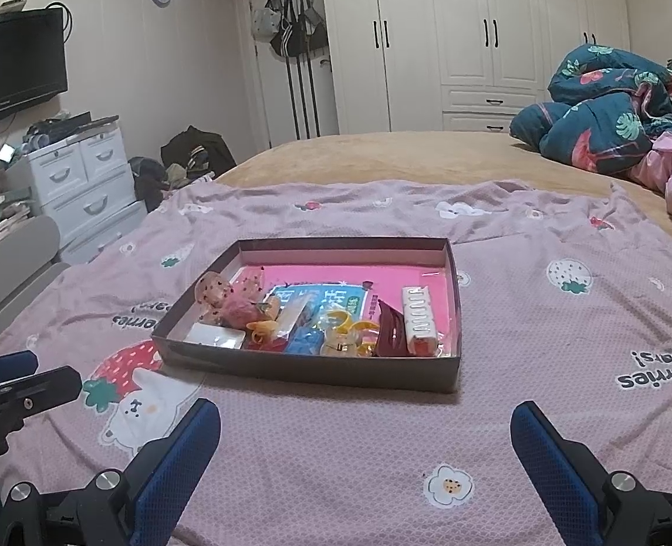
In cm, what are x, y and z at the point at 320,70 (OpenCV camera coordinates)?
(-17.8, -187.4, 296.3)

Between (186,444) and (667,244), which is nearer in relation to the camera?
(186,444)

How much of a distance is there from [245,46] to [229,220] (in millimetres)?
3150

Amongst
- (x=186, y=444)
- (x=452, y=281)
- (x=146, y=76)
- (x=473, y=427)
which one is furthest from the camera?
(x=146, y=76)

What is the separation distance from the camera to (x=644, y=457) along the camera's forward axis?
16.4cm

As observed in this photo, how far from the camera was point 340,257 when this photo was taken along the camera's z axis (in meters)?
0.493

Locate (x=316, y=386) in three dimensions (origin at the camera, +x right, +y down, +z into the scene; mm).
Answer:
(-18, 99, 304)

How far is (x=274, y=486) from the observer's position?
21.5 cm

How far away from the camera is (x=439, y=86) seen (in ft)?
7.615

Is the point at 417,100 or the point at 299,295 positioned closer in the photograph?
the point at 299,295

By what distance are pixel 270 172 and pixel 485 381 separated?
987 mm

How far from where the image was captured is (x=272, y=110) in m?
3.265

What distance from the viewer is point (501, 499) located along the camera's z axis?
177 millimetres

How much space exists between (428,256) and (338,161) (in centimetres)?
78.4

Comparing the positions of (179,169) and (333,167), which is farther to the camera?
(179,169)

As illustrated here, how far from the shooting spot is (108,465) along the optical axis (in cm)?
22.9

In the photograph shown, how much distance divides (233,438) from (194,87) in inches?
112.55

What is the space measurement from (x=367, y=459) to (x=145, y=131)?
7.935ft

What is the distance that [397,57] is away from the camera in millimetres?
2286

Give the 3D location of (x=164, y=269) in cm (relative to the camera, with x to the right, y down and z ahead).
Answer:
(-27.7, -1.0, 53.5)

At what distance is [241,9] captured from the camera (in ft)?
8.948

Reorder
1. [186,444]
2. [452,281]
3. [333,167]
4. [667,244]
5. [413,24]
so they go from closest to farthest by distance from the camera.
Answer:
[186,444], [452,281], [667,244], [333,167], [413,24]

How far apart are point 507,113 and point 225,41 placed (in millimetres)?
2481
